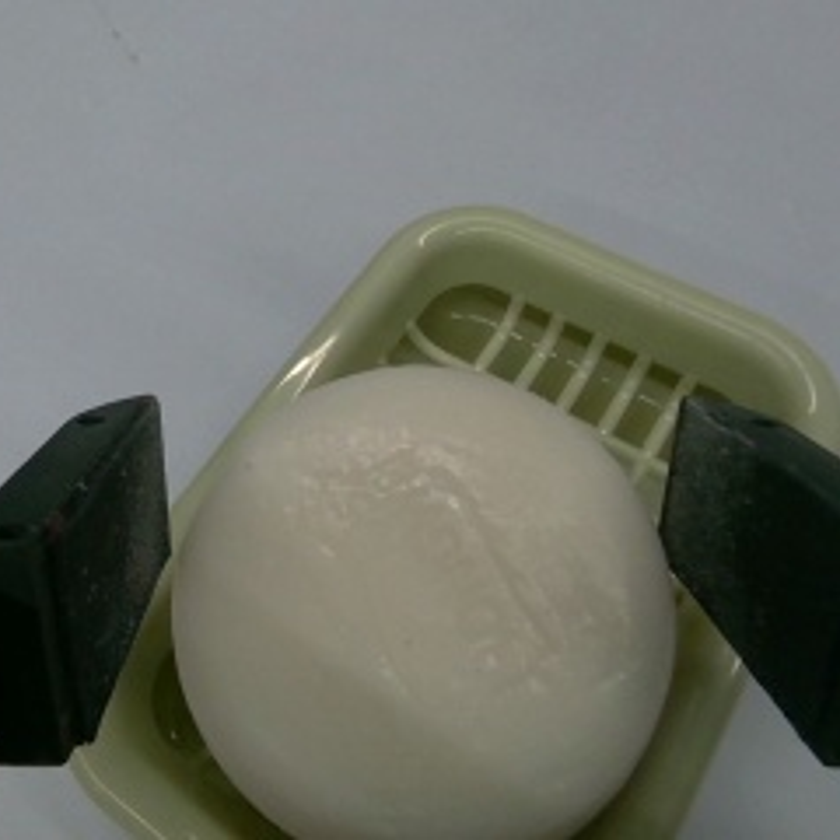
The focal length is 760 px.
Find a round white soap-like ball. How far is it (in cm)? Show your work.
Pixel: (421, 593)
Edge pixels: (173, 603), (670, 603)
Apparent size = 670 - 173 = 497 px
Real size ~ 6.3 cm
Distance = focal length * real size / apparent size = 760 * 6.3 / 497 = 9.6 cm
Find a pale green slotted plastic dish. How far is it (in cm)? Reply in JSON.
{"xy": [491, 295], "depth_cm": 15.2}
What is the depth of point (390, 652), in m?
0.090
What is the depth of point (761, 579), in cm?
8.1
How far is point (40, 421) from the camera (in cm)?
17.2
